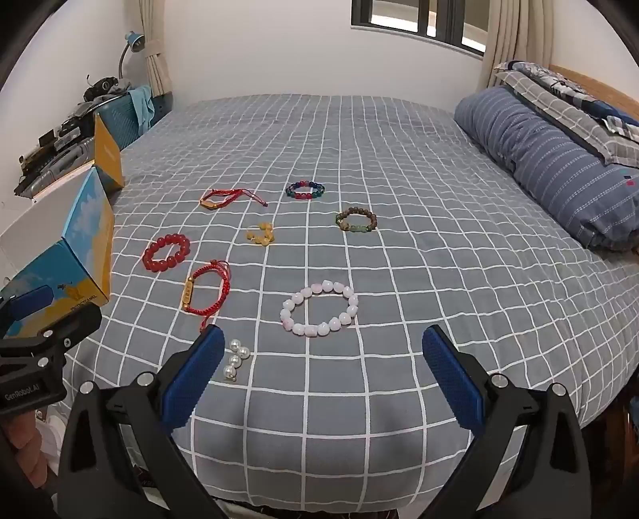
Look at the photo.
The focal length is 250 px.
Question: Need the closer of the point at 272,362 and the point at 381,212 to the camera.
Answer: It looks like the point at 272,362 is nearer.

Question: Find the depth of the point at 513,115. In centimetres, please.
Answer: Looks like 53.8cm.

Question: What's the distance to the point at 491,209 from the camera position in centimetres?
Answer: That's 42.3cm.

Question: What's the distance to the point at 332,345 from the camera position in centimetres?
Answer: About 21.8cm from the camera.

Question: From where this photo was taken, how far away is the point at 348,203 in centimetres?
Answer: I'd say 39.5cm.

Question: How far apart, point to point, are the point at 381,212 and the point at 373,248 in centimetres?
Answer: Approximately 9.2cm.

